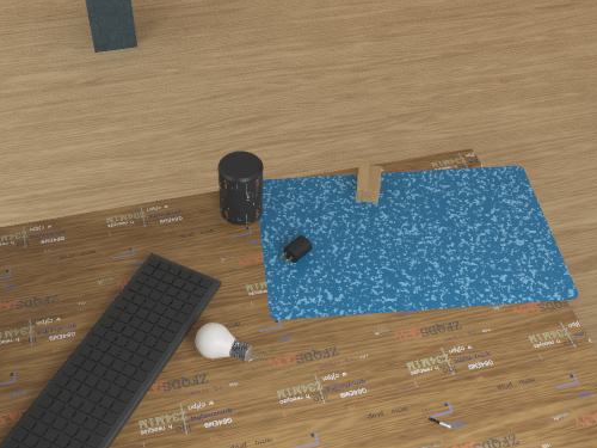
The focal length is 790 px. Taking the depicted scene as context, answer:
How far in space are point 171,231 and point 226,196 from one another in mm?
116

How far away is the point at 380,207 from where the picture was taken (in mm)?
1395

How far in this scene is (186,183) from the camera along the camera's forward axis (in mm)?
2550

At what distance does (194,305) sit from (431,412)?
38.8cm

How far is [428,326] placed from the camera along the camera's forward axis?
1.227 meters

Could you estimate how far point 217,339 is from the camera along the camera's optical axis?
1137mm

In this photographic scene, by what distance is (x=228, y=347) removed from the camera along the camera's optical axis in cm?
114.1

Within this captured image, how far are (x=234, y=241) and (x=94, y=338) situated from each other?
0.950 feet

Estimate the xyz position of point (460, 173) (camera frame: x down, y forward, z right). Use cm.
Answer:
(-9.1, 146.0, 29.5)

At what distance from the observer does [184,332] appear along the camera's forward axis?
3.887 ft

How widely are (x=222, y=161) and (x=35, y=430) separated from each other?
1.660 feet

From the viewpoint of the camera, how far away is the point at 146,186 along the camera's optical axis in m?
2.532

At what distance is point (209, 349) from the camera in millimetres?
1137

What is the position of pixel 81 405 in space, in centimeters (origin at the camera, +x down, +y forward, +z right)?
(25.3, 109.4, -30.2)

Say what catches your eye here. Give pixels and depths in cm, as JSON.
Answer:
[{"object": "bulb", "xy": [220, 343], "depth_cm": 113.8}, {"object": "plug", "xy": [296, 249], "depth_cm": 128.6}, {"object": "block", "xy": [368, 183], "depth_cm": 139.3}, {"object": "keyboard", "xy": [97, 388], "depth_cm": 110.9}]
